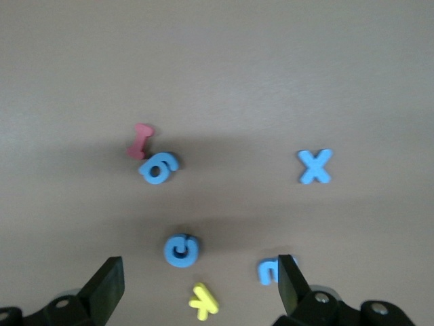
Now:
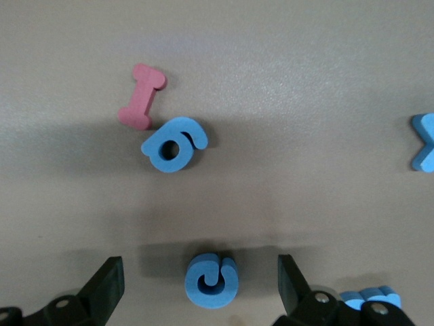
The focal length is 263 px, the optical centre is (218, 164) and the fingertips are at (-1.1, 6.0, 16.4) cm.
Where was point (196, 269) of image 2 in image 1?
[171, 242]
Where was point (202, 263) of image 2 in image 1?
[175, 238]
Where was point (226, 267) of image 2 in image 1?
[190, 241]
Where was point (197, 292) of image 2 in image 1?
[171, 256]
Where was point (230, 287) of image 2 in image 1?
[193, 254]
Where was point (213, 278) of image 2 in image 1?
[182, 248]
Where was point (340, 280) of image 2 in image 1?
[262, 250]
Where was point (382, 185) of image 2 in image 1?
[282, 191]
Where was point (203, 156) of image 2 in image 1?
[176, 174]
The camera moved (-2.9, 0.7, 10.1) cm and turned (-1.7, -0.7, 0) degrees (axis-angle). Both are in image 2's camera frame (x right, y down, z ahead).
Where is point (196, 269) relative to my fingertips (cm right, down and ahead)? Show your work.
Same point in image 1: (171, 242)
Lens distortion: small
Without the rotation = (171, 242) rotated by (1.7, 0.7, 0) degrees = (175, 233)
Disparity in y = 233 - 269 = -36 px
Pixels from centre = 233 - 164 = 69 px
Depth = (focal length * move down - pixels from centre * move ahead) / disparity = (263 * 0.7 - 69 * 10.1) / (-36) = (184.1 - 696.9) / (-36) = -512.8 / (-36) = 14.2 cm
Right of the camera = (x - centre x) * depth / focal length = (196 - 218) * 14.2 / 263 = -1.2 cm
Down from the camera = (y - centre y) * depth / focal length = (269 - 164) * 14.2 / 263 = 5.7 cm
Offset = (right, down, depth) - fingertips = (-1.2, 5.7, 14.2) - (-1.1, 6.0, 16.4) = (-0.1, -0.3, -2.2) cm
If I closed now, would that point be between the fingertips? yes
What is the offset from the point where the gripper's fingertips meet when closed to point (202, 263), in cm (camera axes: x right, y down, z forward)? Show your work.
Same point in image 1: (175, 238)
Lens distortion: small
Without the rotation = (175, 238) rotated by (1.7, 0.7, 0) degrees = (179, 230)
Disparity in y = 230 - 263 = -33 px
Pixels from centre = 230 - 164 = 66 px
Depth = (focal length * move down - pixels from centre * move ahead) / disparity = (263 * 0.7 - 66 * 10.1) / (-33) = (184.1 - 666.6) / (-33) = -482.5 / (-33) = 14.6 cm
Right of the camera = (x - centre x) * depth / focal length = (202 - 218) * 14.6 / 263 = -0.9 cm
Down from the camera = (y - centre y) * depth / focal length = (263 - 164) * 14.6 / 263 = 5.5 cm
Offset = (right, down, depth) - fingertips = (-0.9, 5.5, 14.6) - (-1.1, 6.0, 16.4) = (0.2, -0.5, -1.8) cm
If I closed now, would that point be between the fingertips? yes
